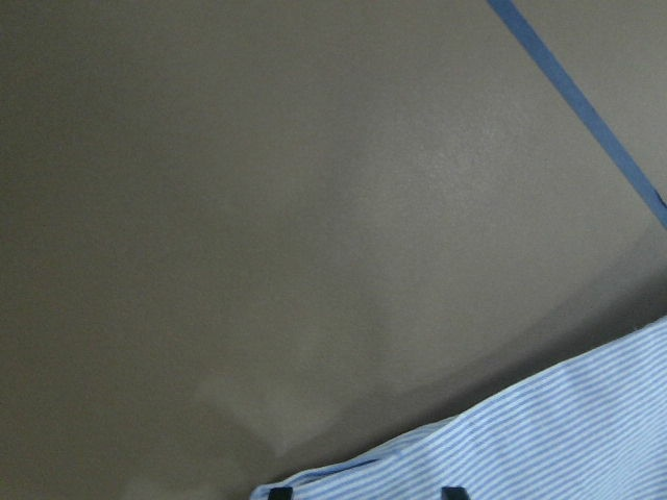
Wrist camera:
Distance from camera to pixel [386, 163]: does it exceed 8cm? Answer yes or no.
Yes.
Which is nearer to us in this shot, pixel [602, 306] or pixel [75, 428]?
Pixel [75, 428].
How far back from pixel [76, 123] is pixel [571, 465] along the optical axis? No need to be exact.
5cm.
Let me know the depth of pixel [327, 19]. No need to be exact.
17cm.
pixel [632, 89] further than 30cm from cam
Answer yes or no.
No.
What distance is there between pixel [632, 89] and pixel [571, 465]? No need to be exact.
18cm.
